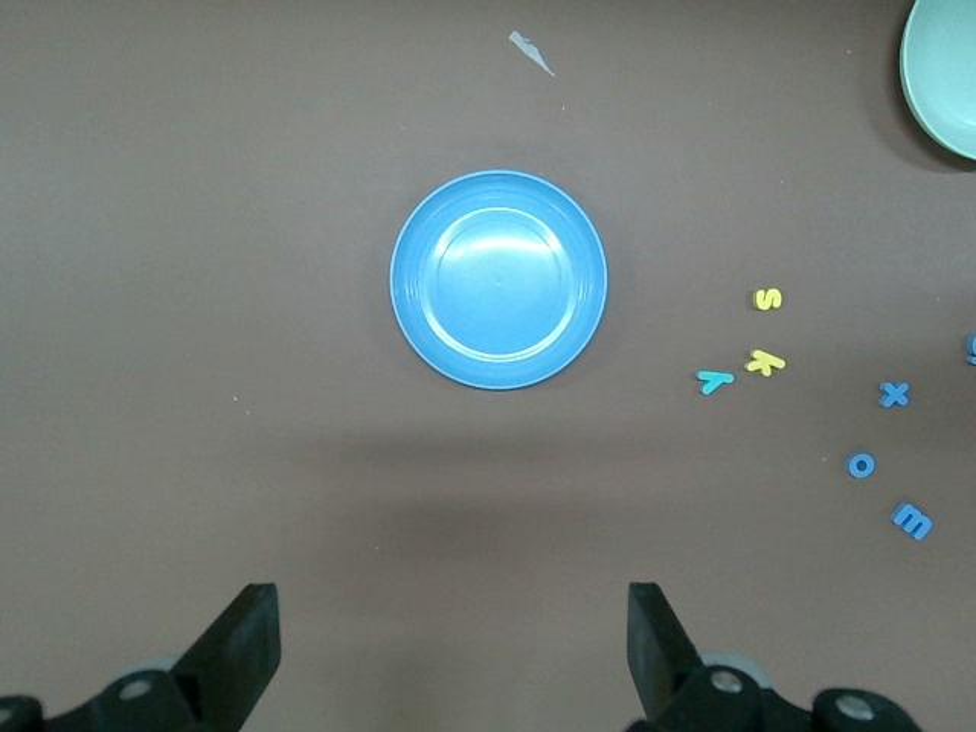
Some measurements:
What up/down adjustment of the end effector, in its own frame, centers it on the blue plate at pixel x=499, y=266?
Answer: 5.0 inches up
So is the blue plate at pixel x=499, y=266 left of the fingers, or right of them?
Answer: Right
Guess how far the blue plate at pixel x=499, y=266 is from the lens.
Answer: About 21.8 inches
